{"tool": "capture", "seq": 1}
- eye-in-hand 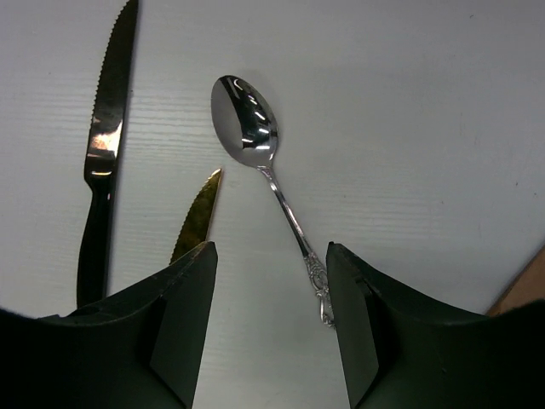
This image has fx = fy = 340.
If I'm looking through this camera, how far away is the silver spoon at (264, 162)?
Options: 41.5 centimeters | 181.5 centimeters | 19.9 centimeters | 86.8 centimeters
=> 19.9 centimeters
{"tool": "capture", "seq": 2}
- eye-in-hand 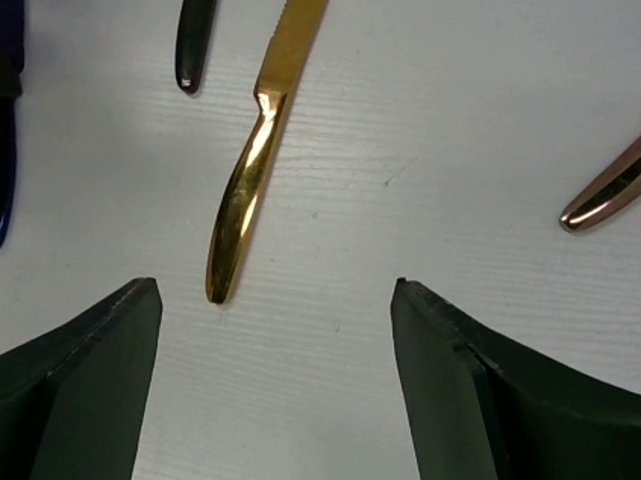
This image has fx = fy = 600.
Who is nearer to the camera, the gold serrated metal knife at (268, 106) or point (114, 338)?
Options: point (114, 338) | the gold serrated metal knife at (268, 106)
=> point (114, 338)
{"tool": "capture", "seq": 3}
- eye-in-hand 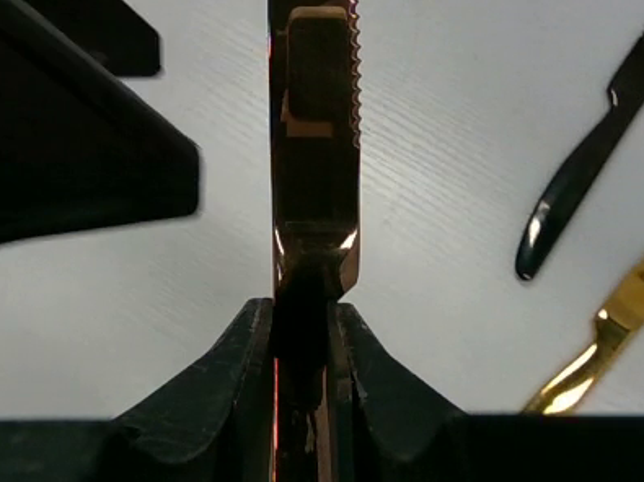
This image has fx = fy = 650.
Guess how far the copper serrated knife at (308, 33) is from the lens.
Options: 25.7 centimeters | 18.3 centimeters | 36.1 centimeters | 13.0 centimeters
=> 13.0 centimeters
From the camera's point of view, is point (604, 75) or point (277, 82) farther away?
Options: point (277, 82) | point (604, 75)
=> point (604, 75)
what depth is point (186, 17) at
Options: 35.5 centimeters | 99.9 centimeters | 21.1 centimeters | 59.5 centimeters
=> 35.5 centimeters
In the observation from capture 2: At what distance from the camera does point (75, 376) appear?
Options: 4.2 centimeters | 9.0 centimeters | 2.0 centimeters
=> 9.0 centimeters
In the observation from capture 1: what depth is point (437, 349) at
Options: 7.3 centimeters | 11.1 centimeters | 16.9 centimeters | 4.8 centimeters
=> 4.8 centimeters
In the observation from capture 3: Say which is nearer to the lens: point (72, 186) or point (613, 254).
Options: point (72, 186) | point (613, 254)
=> point (72, 186)
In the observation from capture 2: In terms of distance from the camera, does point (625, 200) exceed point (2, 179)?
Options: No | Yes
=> No
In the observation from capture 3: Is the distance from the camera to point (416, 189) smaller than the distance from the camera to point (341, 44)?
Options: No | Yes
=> No
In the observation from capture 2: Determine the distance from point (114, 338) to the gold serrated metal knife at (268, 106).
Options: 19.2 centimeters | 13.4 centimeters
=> 19.2 centimeters
